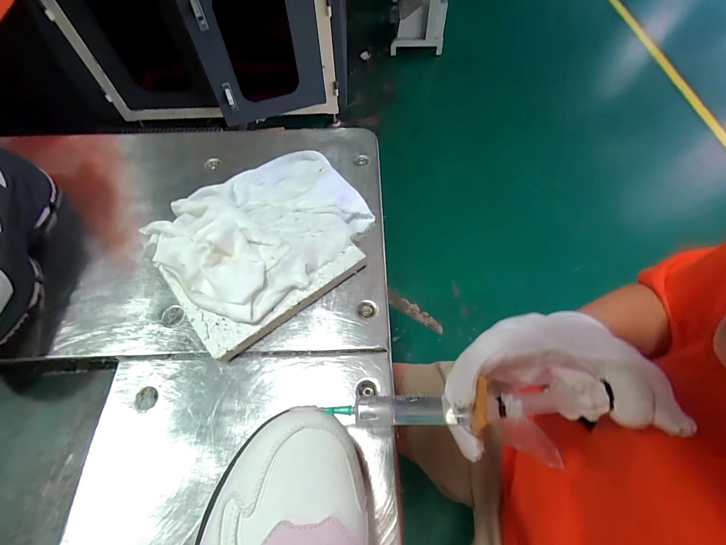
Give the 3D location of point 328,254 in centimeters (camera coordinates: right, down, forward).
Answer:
(-3.3, -1.7, 32.8)

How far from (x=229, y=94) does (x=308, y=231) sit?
122.6cm

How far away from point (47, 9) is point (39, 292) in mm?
1414

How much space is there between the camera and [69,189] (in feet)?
1.32

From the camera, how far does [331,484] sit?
197 mm

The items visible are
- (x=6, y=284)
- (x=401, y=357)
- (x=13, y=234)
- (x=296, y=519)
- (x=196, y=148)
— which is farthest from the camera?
(x=401, y=357)

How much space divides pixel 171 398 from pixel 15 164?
0.994 feet

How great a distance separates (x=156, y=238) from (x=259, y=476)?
225mm

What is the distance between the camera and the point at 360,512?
19.5 cm

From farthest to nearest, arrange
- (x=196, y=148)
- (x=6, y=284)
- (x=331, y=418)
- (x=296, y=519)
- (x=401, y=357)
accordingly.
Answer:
1. (x=401, y=357)
2. (x=196, y=148)
3. (x=6, y=284)
4. (x=331, y=418)
5. (x=296, y=519)

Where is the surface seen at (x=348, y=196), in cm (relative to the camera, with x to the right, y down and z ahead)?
(-1.5, -8.1, 36.7)

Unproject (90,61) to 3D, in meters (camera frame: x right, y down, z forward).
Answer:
(-1.031, -0.799, 1.296)

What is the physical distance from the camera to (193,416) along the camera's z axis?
0.27m

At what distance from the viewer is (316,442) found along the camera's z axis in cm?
20.6

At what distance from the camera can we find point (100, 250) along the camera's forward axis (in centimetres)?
40.0

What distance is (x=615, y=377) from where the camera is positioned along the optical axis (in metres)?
0.19

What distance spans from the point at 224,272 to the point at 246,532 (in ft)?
0.64

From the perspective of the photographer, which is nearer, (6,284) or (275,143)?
(6,284)

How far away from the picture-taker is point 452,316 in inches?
45.85

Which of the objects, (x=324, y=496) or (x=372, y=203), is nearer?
(x=324, y=496)

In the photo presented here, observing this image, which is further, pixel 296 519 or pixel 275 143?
pixel 275 143

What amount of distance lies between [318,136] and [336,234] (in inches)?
6.67

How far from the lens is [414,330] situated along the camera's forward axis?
3.725 ft
